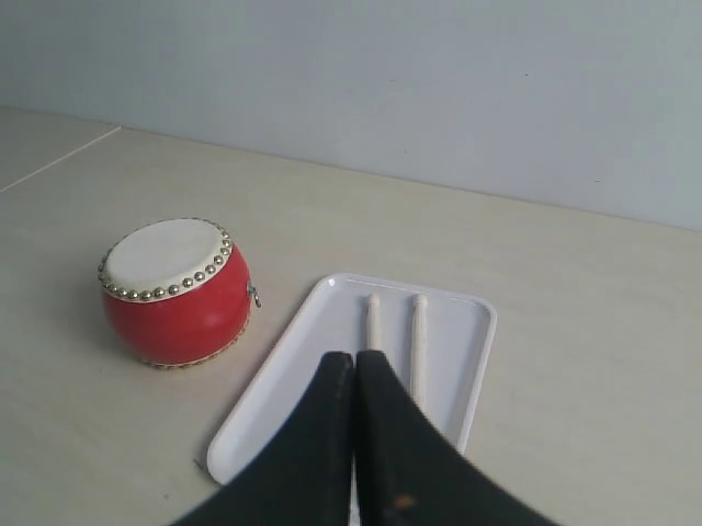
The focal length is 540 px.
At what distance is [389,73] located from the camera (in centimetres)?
68.3

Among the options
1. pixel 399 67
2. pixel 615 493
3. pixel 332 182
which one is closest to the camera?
pixel 615 493

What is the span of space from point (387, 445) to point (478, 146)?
2.115ft

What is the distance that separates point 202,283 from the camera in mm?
480

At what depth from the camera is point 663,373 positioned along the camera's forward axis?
1.543 ft

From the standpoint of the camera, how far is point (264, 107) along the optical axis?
82.1cm

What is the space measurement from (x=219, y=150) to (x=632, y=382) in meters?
0.699

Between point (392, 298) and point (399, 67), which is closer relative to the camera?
point (392, 298)

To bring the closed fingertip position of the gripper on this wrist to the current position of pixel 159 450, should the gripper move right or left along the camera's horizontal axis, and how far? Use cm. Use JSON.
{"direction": "left", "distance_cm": 16.1}

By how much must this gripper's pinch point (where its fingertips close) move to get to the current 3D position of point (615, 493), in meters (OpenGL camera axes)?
(0.189, -0.147, -0.271)

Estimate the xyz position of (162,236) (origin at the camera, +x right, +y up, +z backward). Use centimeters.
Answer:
(-18.1, 0.6, -52.6)

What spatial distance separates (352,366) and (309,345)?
0.437 meters

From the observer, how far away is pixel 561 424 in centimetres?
44.0

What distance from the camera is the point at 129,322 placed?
48.5cm

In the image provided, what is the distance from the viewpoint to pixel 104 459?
457 mm

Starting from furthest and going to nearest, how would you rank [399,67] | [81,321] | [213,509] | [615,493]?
[399,67], [81,321], [615,493], [213,509]

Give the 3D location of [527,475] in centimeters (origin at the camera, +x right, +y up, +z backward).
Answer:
(13.3, -17.5, -40.9)

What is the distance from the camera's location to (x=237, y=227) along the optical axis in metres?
0.720

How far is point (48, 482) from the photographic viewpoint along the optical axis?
44.4 centimetres

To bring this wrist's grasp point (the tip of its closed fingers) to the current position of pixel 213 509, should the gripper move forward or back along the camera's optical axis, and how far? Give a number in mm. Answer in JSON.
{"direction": "back", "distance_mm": 57}

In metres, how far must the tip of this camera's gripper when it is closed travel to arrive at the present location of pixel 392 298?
0.460

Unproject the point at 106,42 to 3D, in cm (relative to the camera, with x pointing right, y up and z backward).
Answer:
(-39.9, 32.9, -90.0)

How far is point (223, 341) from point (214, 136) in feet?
1.611

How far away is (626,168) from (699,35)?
0.155m

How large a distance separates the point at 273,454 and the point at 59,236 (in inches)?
30.33

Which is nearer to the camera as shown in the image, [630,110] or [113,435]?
[113,435]

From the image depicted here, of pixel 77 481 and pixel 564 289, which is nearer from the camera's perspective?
pixel 77 481
